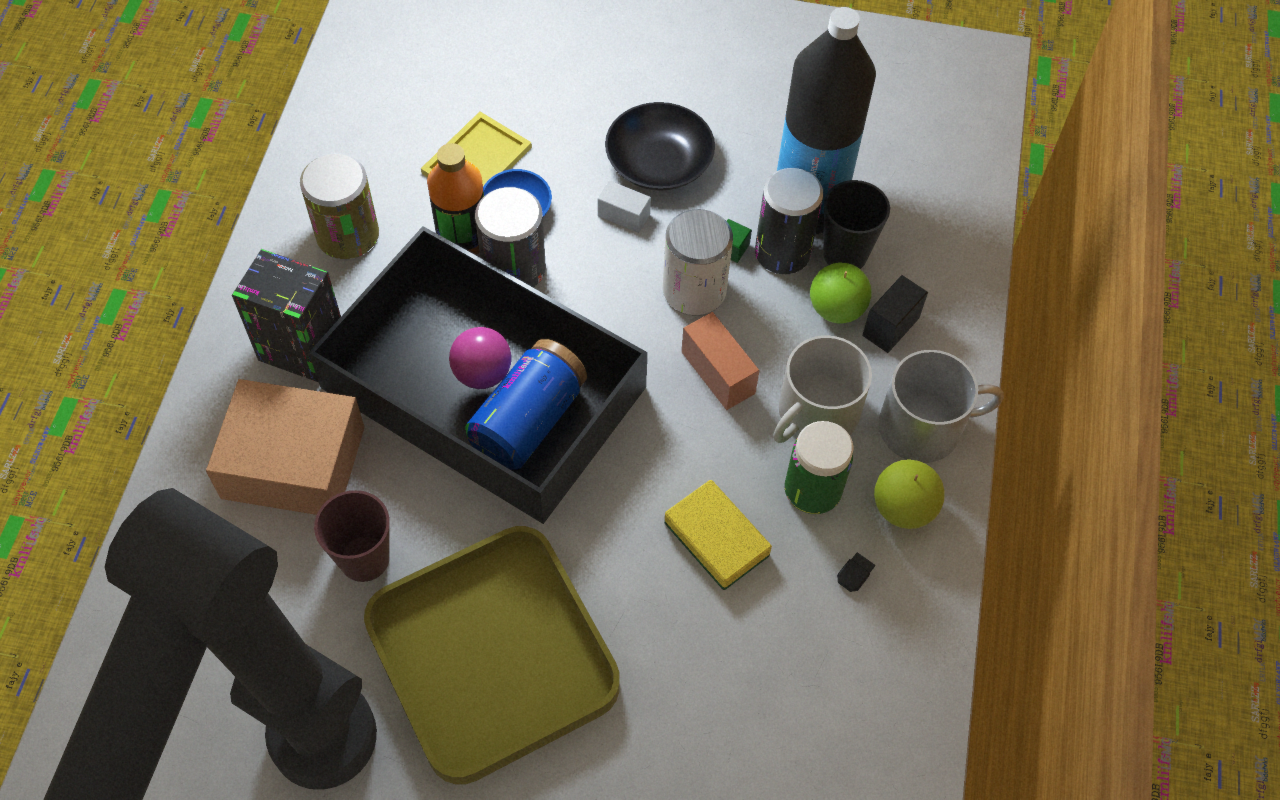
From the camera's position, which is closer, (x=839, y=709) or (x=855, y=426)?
(x=839, y=709)

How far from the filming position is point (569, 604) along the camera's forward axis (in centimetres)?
148.9

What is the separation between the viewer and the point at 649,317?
1666 millimetres

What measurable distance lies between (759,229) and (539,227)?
25.4cm

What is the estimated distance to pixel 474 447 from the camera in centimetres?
155.4

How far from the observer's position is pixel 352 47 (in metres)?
1.859

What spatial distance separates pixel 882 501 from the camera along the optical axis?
1.507 metres

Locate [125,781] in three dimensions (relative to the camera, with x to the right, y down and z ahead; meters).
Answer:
(-0.341, 0.253, 0.965)

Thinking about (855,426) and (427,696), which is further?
(855,426)

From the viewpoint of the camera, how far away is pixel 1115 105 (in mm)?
1707

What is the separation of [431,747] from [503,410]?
34.7cm

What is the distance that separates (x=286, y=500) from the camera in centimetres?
151.6

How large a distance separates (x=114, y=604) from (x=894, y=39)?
116.7 cm

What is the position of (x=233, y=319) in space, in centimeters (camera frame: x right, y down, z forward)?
(-46.2, -9.1, 165.4)

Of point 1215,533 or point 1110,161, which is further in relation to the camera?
point 1215,533

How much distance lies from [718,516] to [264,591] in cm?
60.0

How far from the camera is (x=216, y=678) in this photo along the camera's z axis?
1.447 m
